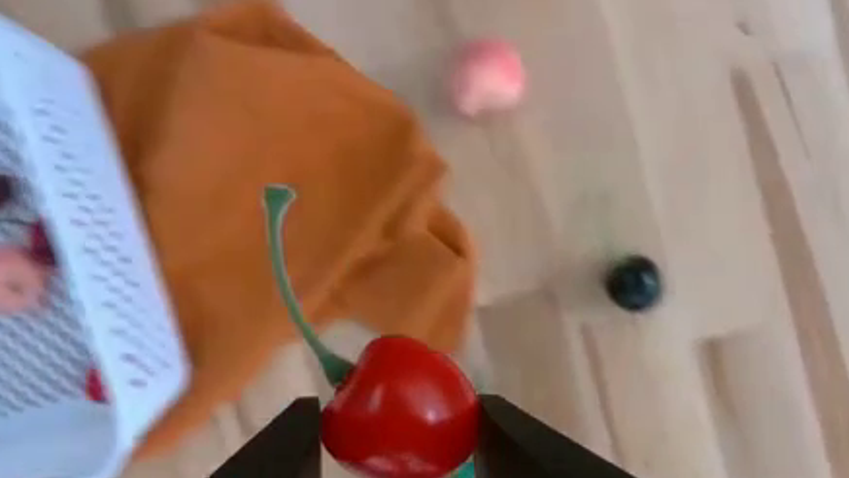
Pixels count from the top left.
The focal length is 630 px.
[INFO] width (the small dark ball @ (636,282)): 26 mm
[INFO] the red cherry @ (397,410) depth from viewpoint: 99 mm
